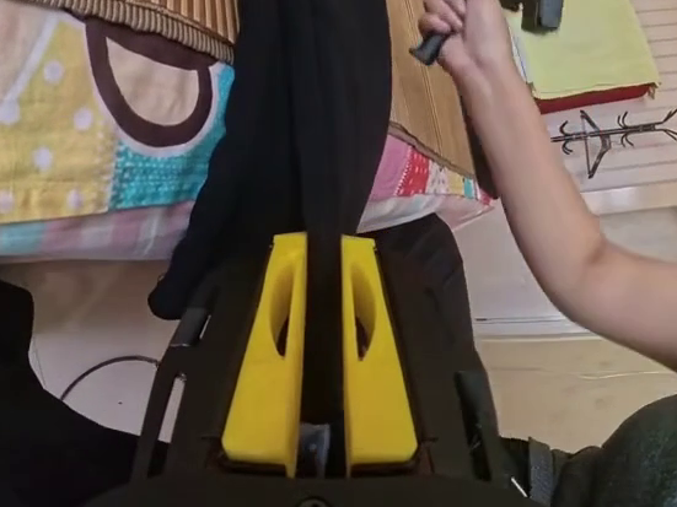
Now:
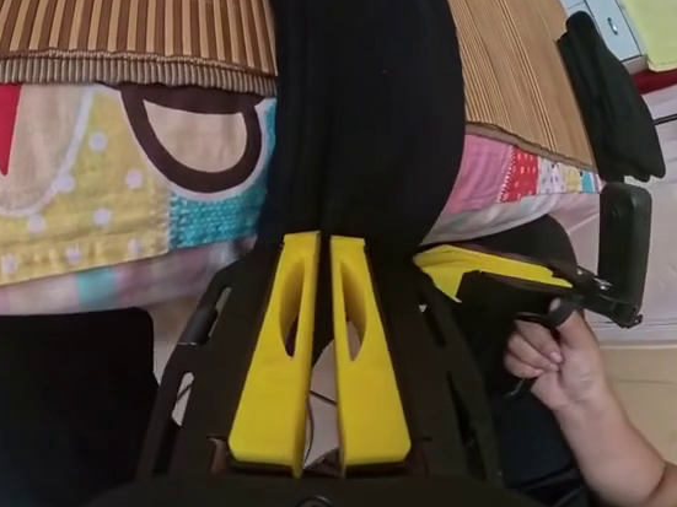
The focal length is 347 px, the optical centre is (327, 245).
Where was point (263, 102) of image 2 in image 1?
[216, 65]
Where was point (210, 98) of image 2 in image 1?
[170, 51]
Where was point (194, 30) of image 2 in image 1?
out of view
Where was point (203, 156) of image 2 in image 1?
[155, 108]
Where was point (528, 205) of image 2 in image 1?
[418, 202]
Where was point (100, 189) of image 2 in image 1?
[45, 125]
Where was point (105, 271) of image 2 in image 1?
[35, 226]
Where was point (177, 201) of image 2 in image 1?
[123, 152]
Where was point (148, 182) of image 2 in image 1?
[97, 125]
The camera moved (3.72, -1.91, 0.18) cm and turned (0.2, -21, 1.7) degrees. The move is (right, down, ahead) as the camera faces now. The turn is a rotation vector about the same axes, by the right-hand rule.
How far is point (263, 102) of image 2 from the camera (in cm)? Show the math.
Same point in image 1: (216, 65)
Lens distortion: too large to triangulate
Depth ~ 18.4 cm
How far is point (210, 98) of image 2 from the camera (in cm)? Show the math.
Same point in image 1: (170, 51)
Lens distortion: too large to triangulate
Depth ~ 16.4 cm
